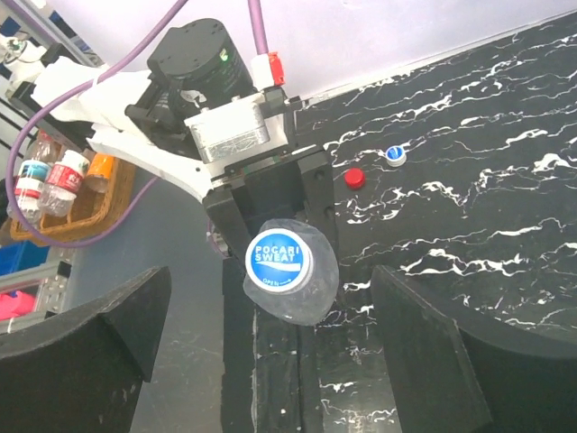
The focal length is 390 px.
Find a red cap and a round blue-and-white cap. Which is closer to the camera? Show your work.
Red cap: at (352, 176), depth ≈ 63.1 cm
Round blue-and-white cap: at (279, 254), depth ≈ 17.8 cm
Compare the depths: 17.8 < 63.1
Closer to the camera: round blue-and-white cap
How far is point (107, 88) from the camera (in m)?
0.409
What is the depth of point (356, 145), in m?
0.673
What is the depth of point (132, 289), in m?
0.112
